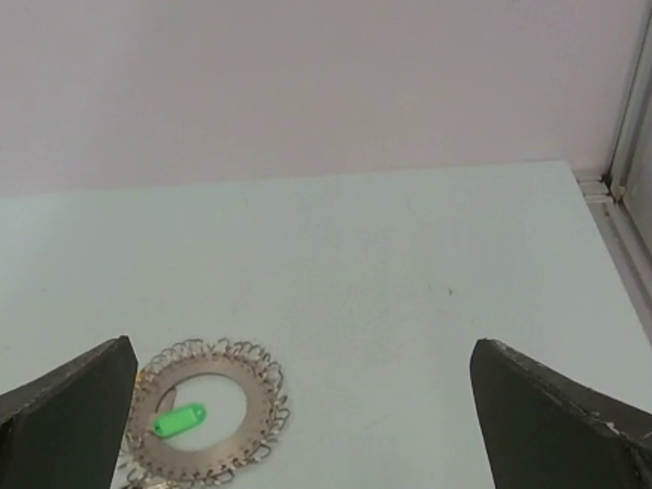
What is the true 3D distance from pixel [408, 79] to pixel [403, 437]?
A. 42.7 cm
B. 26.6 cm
A. 42.7 cm
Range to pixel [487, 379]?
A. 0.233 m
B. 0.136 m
B. 0.136 m
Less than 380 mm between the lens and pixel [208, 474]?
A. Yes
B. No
B. No
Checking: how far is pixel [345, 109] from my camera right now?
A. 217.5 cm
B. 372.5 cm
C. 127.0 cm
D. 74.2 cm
D. 74.2 cm
